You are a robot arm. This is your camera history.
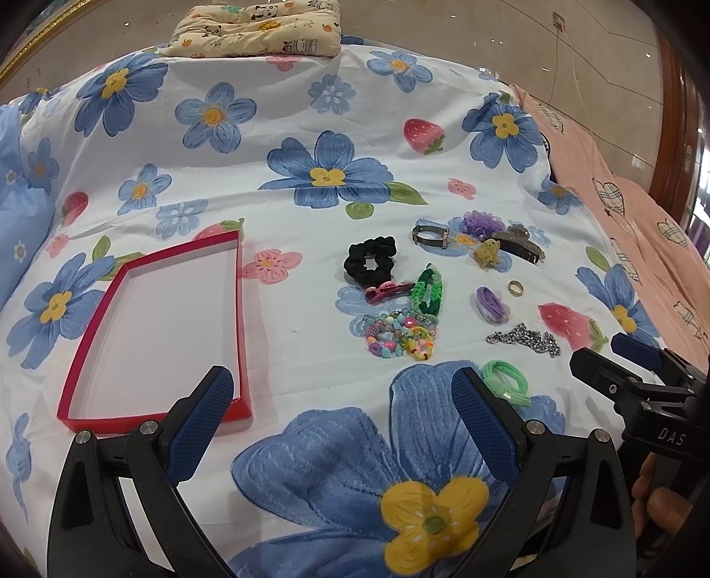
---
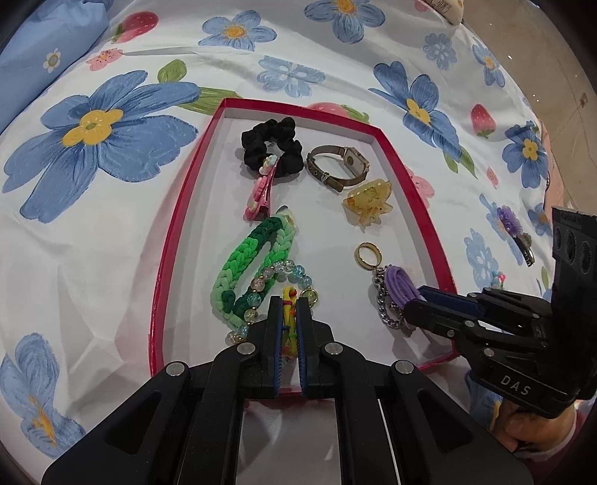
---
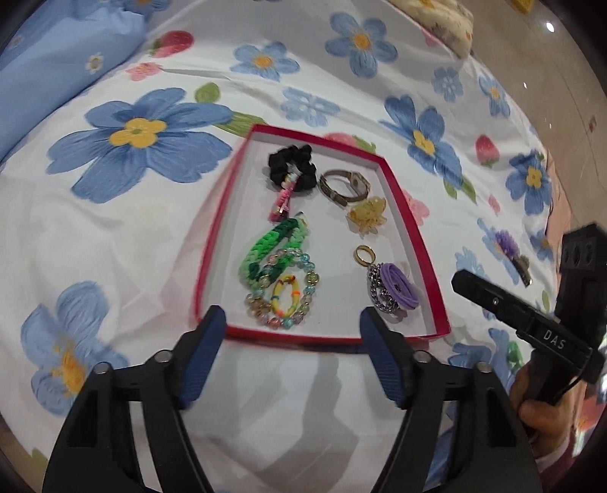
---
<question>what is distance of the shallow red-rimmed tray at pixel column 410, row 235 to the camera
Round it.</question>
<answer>25 centimetres.</answer>
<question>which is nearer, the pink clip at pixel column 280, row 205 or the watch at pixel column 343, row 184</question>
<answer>The pink clip.</answer>
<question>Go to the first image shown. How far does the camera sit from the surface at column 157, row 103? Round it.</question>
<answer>38 centimetres.</answer>
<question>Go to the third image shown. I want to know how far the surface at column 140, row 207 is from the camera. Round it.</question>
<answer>18 centimetres.</answer>
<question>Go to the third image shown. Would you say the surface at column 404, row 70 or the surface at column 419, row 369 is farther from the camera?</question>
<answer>The surface at column 404, row 70.</answer>
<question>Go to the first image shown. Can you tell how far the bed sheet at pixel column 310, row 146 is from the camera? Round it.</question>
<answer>55 centimetres.</answer>
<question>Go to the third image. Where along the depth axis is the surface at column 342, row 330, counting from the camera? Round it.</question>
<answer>18 centimetres.</answer>
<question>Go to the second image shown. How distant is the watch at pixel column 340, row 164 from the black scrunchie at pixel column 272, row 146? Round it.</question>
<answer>8 centimetres.</answer>
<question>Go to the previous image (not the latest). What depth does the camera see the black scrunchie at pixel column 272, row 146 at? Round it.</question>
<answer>21 centimetres.</answer>
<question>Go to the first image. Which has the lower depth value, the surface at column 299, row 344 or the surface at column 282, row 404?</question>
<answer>The surface at column 282, row 404.</answer>
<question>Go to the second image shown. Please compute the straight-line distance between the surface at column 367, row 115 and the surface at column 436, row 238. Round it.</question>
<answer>24 centimetres.</answer>
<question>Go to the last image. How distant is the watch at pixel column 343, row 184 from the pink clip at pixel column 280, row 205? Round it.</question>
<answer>12 centimetres.</answer>
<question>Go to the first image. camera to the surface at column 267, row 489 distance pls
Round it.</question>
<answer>13 centimetres.</answer>
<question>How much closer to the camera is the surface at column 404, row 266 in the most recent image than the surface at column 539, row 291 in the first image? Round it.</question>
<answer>7 centimetres.</answer>
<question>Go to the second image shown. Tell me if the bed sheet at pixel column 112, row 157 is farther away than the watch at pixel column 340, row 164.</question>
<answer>No.</answer>
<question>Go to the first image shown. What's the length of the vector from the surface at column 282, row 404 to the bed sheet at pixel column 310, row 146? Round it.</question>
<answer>54 centimetres.</answer>
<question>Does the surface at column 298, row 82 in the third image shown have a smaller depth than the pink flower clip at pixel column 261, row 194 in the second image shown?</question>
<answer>No.</answer>
